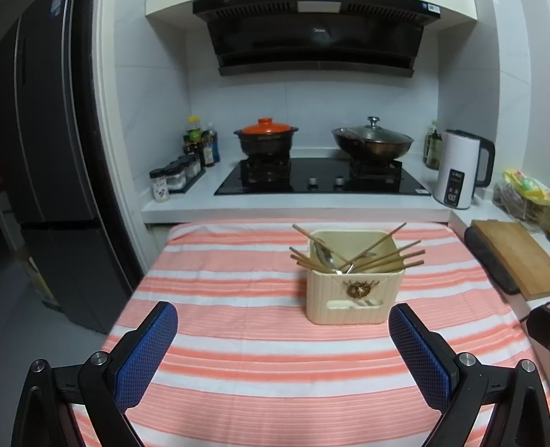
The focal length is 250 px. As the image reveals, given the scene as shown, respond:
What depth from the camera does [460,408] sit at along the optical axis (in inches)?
1.62

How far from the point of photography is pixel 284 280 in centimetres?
54.2

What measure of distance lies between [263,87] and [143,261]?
3.084ft

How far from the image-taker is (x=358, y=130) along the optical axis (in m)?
0.891

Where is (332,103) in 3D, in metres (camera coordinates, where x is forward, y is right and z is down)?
(1.109, 0.276, -0.585)

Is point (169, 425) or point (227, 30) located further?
point (227, 30)

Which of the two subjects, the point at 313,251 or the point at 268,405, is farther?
the point at 313,251

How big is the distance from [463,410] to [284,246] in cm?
62.0

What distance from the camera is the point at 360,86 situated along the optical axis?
41.21 inches

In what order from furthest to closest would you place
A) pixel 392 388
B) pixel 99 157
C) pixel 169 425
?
pixel 99 157, pixel 392 388, pixel 169 425

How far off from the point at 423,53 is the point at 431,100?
25.9cm

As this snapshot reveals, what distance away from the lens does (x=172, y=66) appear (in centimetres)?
91.7

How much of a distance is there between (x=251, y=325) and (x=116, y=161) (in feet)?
2.046

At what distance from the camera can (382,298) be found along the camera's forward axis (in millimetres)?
387

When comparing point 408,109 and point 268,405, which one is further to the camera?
point 408,109

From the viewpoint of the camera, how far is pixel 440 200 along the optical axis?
0.709 m

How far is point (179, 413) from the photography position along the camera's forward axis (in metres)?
0.284

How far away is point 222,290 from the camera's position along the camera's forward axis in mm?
524

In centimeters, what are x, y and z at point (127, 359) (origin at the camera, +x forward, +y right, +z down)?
(6.7, -5.1, 4.6)

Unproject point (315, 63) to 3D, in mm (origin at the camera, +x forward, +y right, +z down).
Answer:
(951, 172, -713)

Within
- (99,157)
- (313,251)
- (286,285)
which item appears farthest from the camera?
(99,157)

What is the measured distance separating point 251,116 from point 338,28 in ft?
1.981

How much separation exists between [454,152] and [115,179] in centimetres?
106.0
